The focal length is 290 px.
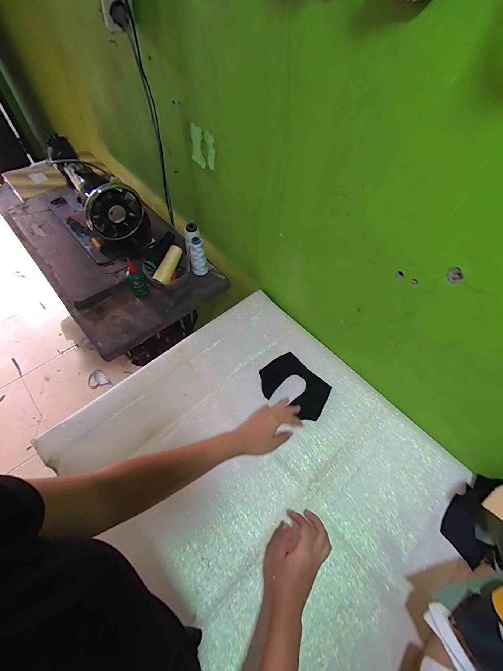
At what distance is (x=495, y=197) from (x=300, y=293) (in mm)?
416

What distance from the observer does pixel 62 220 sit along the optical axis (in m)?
0.92

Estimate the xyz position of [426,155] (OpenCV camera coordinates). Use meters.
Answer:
(0.208, -0.214, 0.348)

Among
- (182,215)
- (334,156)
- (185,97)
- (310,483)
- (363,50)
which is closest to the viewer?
(363,50)

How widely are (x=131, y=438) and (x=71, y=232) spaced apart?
2.232 ft

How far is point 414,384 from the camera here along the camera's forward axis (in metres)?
0.59

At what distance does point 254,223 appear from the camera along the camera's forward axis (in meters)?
0.69

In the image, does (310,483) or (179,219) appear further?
(179,219)

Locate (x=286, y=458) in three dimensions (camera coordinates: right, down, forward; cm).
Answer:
(7.0, 24.4, 58.0)

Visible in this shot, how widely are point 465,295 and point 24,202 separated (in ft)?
4.14

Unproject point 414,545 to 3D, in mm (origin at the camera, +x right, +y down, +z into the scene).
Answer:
(285, 367, 511)

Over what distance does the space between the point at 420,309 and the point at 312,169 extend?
28.9 centimetres

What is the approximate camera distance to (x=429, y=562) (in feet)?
1.64

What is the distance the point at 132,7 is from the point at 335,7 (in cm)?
49.7

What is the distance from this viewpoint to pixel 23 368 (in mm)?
1472

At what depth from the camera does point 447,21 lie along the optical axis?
10.83 inches

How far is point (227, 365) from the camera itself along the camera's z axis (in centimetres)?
69.4

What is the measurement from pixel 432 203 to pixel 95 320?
0.75 m

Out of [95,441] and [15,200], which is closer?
[95,441]

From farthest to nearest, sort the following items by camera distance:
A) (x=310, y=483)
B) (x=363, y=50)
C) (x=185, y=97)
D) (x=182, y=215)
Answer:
(x=182, y=215), (x=185, y=97), (x=310, y=483), (x=363, y=50)

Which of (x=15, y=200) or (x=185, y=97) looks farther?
(x=15, y=200)

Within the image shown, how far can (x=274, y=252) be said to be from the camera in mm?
696

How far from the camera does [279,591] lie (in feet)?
1.32
